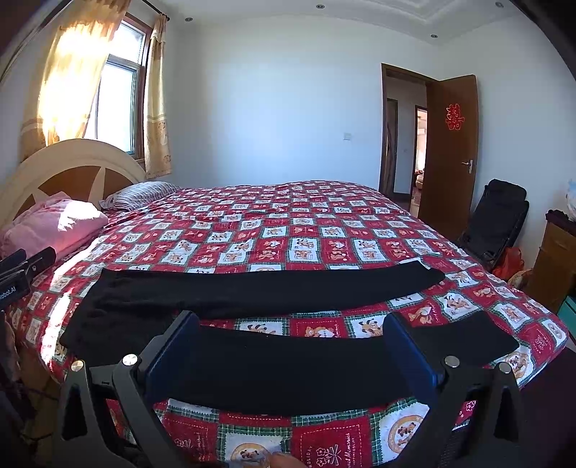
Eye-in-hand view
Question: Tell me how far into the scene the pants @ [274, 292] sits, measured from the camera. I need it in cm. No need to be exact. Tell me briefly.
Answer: 43 cm.

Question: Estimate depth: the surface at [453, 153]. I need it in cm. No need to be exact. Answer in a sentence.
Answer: The camera is 187 cm from the surface at [453, 153].

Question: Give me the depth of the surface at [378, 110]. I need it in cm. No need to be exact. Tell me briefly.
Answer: Approximately 209 cm.

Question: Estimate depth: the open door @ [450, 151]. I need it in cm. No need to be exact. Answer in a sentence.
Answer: That's 193 cm.

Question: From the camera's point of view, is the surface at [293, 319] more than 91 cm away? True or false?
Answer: False.

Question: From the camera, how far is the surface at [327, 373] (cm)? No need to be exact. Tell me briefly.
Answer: 26 cm.

